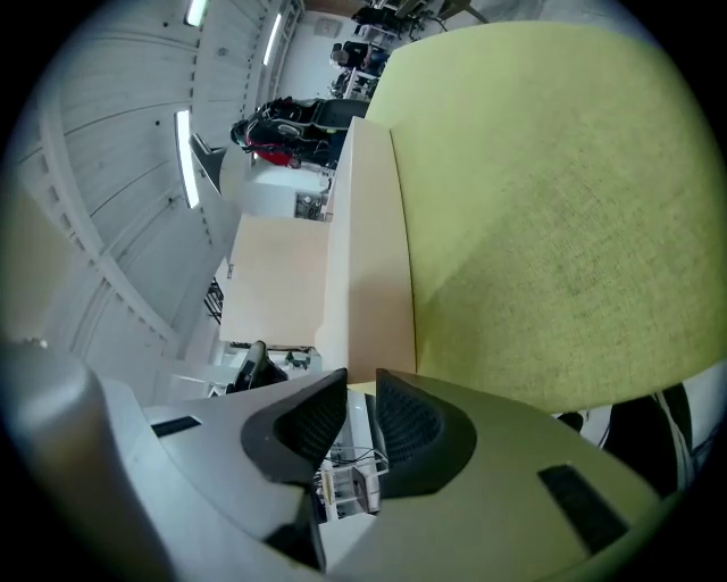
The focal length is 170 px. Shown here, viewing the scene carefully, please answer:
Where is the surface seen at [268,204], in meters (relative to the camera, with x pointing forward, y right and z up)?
(3.403, -2.192, 1.937)

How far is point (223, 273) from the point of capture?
3307mm

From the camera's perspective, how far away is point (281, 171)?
366.0 cm

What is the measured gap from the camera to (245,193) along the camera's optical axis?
3.10 metres

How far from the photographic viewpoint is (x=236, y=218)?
3439 millimetres

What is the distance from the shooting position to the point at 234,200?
3.12 meters

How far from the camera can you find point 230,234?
3212 millimetres

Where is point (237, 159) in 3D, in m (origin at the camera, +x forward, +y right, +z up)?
(2.757, -2.819, 2.878)

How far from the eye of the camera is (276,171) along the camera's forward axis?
3.60m

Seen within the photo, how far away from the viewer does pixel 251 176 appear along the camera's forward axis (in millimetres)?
3118

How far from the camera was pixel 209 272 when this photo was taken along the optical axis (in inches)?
97.94

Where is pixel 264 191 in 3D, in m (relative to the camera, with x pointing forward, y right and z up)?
(3.186, -2.219, 2.150)
